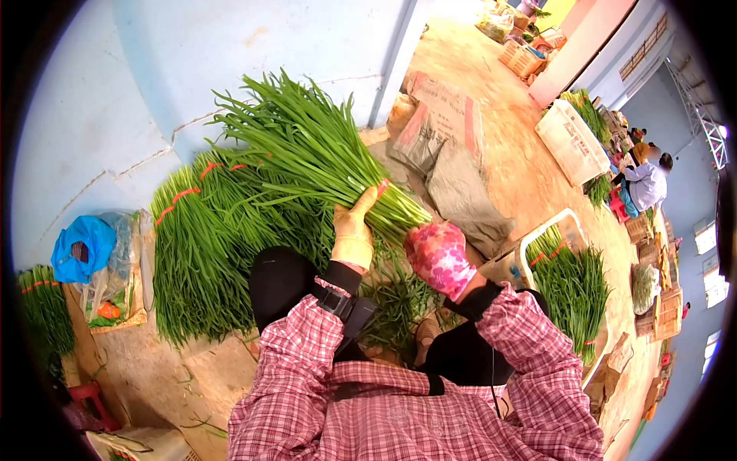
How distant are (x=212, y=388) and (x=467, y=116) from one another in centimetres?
178.9

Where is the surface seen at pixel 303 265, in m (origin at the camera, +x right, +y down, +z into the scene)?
(-0.128, 0.078, 0.414)

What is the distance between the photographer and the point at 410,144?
0.970m

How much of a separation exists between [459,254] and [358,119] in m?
0.818

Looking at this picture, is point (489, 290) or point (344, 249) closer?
point (489, 290)

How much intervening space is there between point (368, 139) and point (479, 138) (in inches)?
26.40

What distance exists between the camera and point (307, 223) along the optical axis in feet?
2.291

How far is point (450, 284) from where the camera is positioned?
324mm

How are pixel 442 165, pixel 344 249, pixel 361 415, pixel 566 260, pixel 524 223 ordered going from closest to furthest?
pixel 361 415
pixel 344 249
pixel 566 260
pixel 442 165
pixel 524 223

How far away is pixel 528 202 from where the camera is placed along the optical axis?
1.139m

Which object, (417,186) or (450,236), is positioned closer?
(450,236)

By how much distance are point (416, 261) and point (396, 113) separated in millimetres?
904

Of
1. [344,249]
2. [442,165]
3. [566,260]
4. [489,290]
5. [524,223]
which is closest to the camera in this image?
[489,290]

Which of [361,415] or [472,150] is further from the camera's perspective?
[472,150]

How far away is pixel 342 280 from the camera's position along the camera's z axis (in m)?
0.370

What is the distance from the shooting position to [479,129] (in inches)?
49.46

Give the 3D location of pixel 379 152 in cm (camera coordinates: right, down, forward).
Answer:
(2.4, -30.5, 100.0)

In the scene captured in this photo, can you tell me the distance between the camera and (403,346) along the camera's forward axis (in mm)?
710

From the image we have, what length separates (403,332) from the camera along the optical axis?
2.372ft

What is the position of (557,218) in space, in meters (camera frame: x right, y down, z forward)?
(0.661, -0.015, 0.673)

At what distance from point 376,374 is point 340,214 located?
0.278m

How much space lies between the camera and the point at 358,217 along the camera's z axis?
0.382 metres

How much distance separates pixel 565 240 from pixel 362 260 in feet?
2.986
